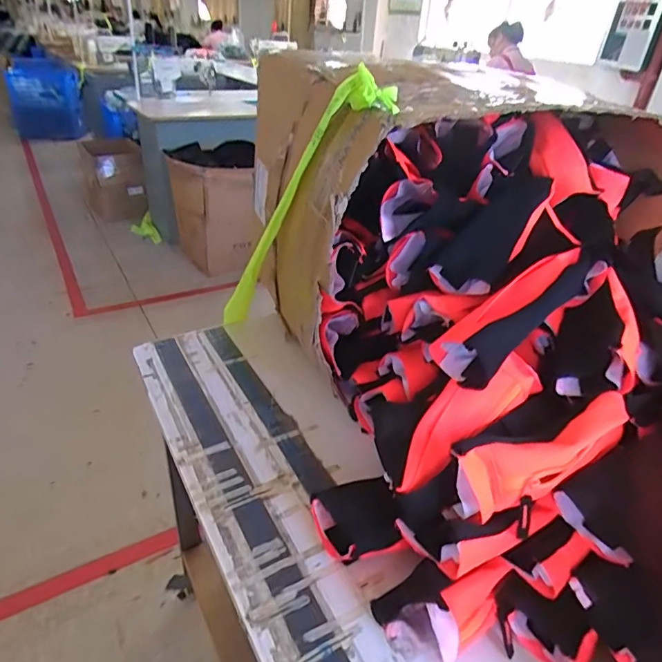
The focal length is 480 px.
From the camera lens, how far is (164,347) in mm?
854

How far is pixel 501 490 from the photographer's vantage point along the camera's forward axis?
47.2 centimetres

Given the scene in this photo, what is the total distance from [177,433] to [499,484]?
1.454 ft

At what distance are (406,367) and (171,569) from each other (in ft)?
3.256

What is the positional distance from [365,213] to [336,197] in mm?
211

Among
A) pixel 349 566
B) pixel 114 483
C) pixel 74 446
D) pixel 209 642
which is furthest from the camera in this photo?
pixel 74 446

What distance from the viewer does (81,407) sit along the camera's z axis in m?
1.751

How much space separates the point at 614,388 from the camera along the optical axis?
1.770ft

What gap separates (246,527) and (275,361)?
33.9cm

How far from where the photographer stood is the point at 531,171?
772 millimetres

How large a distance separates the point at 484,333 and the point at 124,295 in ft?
7.013

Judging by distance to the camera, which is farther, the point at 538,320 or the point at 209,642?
the point at 209,642

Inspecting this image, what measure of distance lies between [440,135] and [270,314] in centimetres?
46.5

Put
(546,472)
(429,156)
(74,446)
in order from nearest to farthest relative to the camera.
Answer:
1. (546,472)
2. (429,156)
3. (74,446)

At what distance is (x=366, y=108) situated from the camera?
56.4 centimetres

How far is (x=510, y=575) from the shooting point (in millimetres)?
490

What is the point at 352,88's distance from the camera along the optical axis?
0.578 m

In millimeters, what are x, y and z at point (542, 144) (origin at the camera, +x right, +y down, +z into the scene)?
(346, -306, 790)

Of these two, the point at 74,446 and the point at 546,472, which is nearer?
the point at 546,472

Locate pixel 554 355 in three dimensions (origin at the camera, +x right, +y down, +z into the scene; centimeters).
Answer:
(29.1, 3.2, 62.8)

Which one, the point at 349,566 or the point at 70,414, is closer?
the point at 349,566

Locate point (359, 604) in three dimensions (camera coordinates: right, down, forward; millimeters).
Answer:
(30, 289, 509)

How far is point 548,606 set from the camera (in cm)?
47.3
